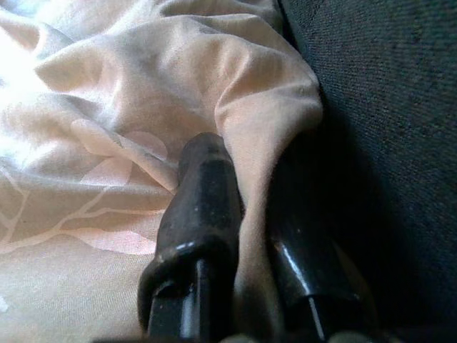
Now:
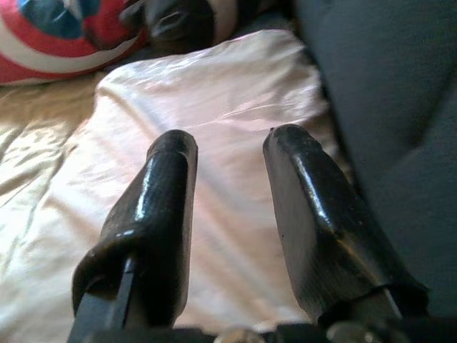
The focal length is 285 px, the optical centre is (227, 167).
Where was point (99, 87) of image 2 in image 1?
out of view
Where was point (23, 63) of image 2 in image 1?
out of view
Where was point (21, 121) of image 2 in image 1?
out of view
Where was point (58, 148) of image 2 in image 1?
out of view
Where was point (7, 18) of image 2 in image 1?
out of view
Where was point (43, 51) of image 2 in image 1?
out of view
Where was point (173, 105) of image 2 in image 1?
out of view
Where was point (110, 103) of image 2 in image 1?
out of view
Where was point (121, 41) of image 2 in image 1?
out of view
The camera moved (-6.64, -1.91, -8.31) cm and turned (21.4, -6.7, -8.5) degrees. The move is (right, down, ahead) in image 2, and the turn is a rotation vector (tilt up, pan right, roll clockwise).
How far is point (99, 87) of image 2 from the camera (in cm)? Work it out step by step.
Same point in image 1: out of view, so can't triangulate
Estimated depth ≈ 44.8 cm
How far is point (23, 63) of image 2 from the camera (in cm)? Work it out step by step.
Same point in image 1: out of view, so can't triangulate
Estimated depth ≈ 62.5 cm
